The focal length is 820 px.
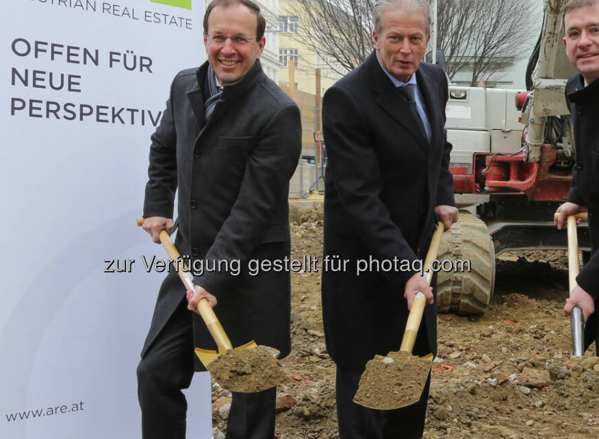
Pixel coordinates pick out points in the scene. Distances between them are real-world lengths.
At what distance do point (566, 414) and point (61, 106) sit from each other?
326 cm

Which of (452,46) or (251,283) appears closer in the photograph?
(251,283)

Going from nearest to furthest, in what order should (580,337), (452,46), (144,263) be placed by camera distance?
(580,337) → (144,263) → (452,46)

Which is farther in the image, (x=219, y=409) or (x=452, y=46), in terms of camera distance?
(x=452, y=46)

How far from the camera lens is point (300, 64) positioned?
46.9 m

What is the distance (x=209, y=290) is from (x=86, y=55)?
1270 mm

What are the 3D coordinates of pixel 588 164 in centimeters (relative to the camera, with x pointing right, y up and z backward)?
(110, 21, -311)

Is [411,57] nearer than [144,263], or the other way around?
[411,57]

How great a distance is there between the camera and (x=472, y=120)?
785 centimetres

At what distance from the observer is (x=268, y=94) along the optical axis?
3100 mm

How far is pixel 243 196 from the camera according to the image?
3.00 metres

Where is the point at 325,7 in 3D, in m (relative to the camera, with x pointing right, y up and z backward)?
(0.60, 4.88, -18.75)

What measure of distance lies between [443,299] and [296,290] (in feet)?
6.36

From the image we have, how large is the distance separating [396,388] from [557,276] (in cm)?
640

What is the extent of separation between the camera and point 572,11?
2999 millimetres

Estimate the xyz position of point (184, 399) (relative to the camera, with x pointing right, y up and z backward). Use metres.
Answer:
(-0.45, -0.70, -3.18)

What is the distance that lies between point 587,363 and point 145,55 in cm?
229

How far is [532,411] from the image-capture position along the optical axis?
189 inches

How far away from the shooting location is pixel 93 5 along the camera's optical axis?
11.5ft

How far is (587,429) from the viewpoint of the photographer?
4.47 metres

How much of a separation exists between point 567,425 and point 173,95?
2.88 metres

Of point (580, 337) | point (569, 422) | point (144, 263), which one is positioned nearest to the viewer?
point (580, 337)

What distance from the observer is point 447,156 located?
356cm
